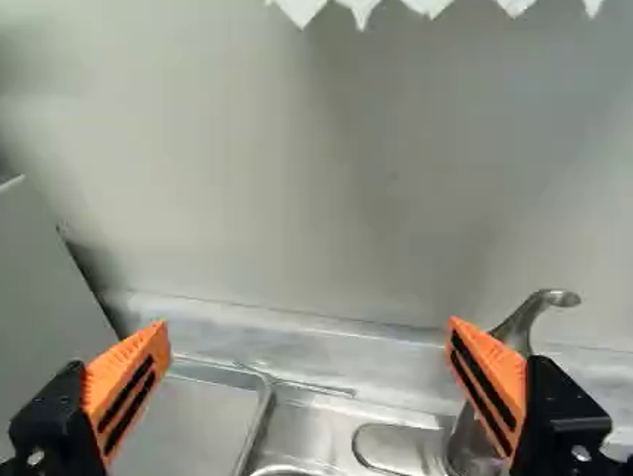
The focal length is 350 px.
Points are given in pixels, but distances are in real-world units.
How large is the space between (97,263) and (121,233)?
88mm

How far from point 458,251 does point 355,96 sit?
0.626ft

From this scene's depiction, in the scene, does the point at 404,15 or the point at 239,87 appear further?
the point at 239,87

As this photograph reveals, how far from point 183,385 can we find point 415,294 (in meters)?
0.358

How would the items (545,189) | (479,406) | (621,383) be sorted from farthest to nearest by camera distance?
(621,383)
(545,189)
(479,406)

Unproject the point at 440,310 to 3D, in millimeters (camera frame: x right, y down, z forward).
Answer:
(149, 87, 427)

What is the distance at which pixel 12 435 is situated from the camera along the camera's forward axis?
9.6cm

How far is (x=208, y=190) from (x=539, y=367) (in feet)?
1.187

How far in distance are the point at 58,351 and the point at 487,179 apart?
0.511m

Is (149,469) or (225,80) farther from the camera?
(149,469)

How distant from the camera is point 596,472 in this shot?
3.92 inches

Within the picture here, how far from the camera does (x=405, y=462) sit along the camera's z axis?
0.397 metres

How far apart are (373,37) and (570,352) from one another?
0.399 metres

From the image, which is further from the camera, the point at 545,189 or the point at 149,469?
the point at 149,469

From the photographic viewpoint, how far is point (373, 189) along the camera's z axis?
1.181 ft

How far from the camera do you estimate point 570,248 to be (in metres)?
0.348

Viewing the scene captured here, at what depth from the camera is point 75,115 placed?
39.0 cm

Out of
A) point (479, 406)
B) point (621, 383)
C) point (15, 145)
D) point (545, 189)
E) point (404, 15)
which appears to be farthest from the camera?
point (15, 145)

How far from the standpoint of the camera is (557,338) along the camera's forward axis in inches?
16.22

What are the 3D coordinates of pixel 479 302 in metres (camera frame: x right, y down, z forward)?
(0.186, 0.075, 0.408)

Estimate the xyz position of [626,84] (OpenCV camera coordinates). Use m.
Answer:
(0.231, -0.114, 0.269)

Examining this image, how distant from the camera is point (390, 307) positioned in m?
0.442

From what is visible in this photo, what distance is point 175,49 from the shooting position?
0.327 m
